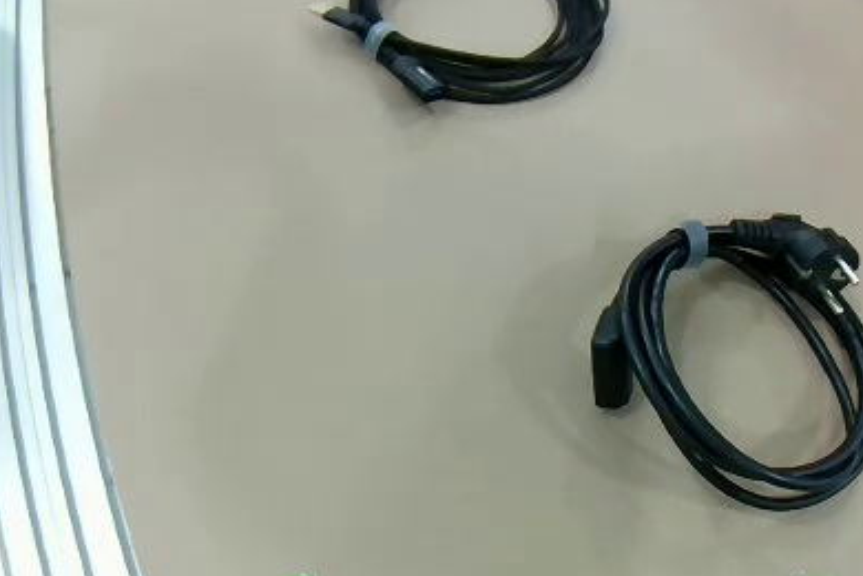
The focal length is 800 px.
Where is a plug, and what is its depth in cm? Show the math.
Location: (605, 351)
Endpoints: (611, 304), (611, 408)
Size in the image = 408 - 304 = 104 px
Actual size ≈ 4.7 cm
Distance = focal length × actual size / size in the image = 800 × 4.7 / 104 = 36.2 cm
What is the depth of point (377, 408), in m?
0.360
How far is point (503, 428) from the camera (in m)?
0.364
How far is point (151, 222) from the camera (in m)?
0.380
